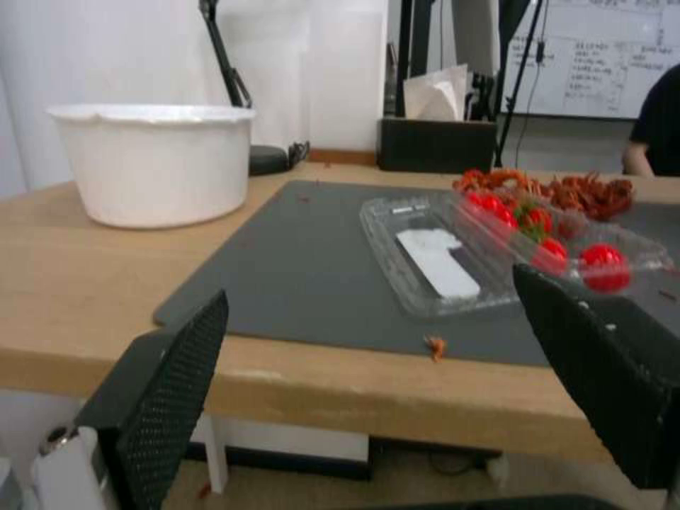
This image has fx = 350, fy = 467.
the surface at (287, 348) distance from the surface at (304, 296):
5.7 centimeters
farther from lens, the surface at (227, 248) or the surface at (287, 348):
the surface at (227, 248)
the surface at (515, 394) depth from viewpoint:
18.7 centimeters
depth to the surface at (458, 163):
70.4 centimeters
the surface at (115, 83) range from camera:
83.0 centimeters
